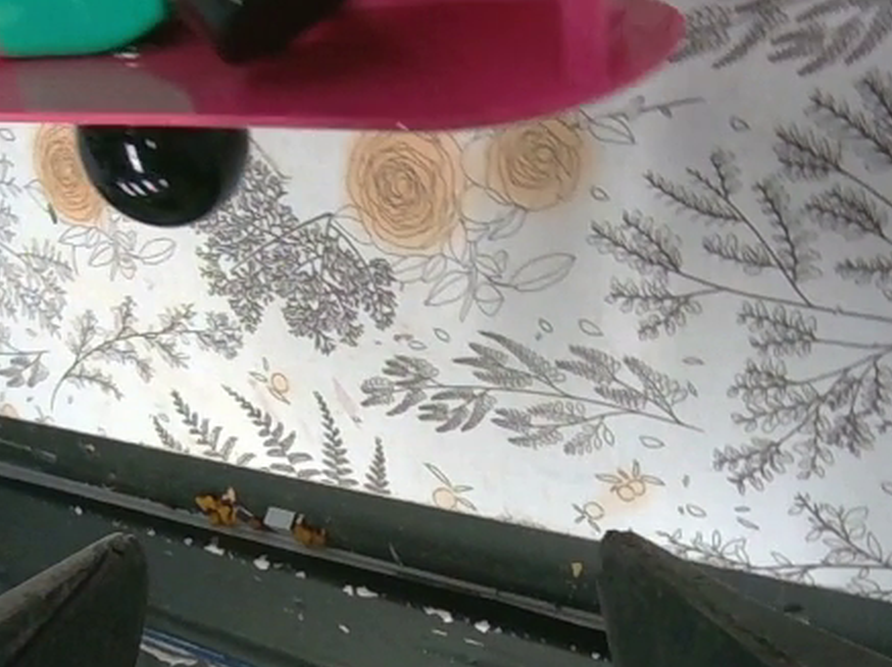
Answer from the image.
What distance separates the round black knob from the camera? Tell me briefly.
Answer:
Relative to the camera, the round black knob sits at a depth of 0.152 m.
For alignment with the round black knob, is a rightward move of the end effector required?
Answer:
No
